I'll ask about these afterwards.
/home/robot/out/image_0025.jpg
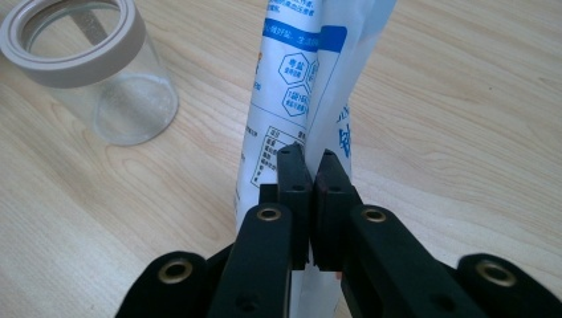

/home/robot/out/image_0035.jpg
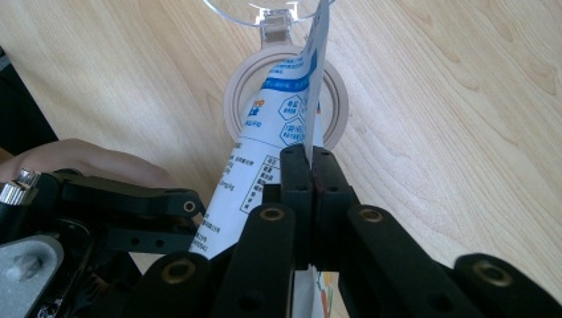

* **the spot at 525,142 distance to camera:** 278 mm.
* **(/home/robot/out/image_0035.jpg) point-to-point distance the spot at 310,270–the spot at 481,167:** 265 mm.
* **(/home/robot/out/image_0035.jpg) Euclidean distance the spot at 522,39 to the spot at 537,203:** 162 mm.
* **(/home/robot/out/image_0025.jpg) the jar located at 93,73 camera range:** 169 mm.
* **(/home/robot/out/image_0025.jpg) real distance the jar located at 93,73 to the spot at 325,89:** 151 mm.
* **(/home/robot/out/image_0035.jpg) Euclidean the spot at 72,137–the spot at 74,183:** 191 mm.
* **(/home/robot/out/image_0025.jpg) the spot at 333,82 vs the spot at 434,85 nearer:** The spot at 333,82.
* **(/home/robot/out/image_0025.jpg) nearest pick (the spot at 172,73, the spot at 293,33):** The spot at 293,33.
